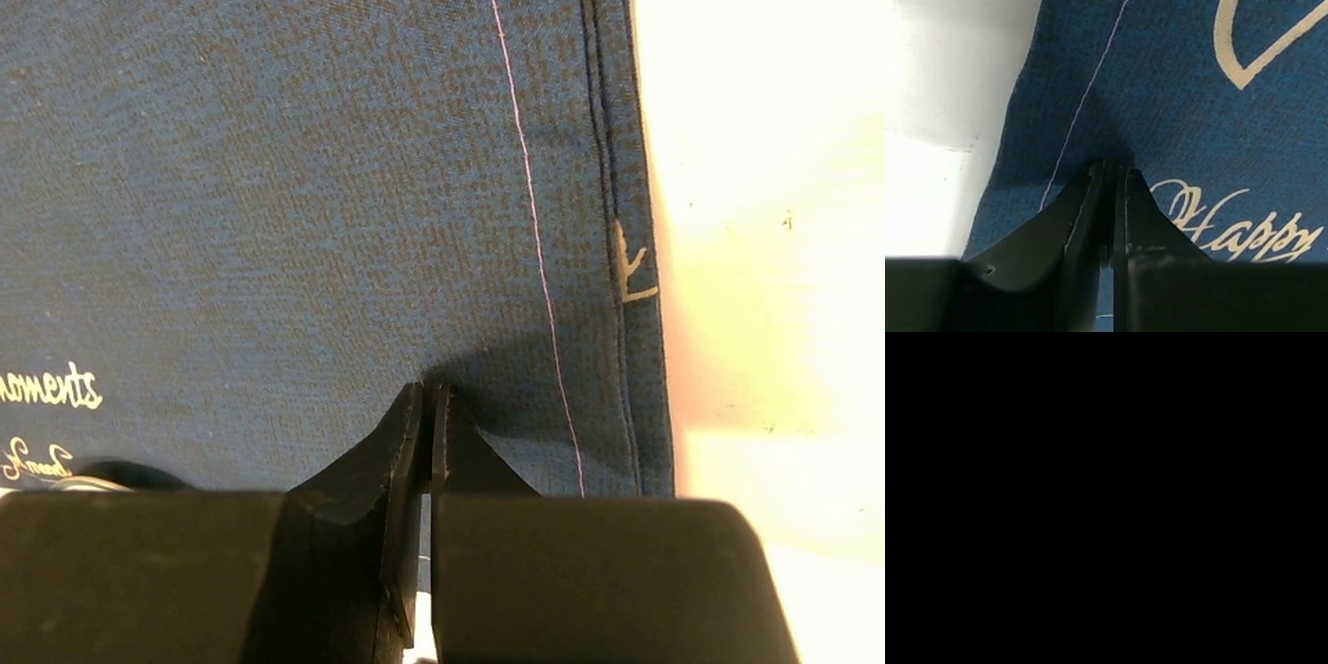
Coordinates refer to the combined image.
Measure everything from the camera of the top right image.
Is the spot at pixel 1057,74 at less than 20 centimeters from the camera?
Yes
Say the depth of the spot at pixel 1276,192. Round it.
Approximately 0.17 meters
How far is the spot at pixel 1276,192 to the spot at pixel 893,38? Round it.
Approximately 0.13 meters
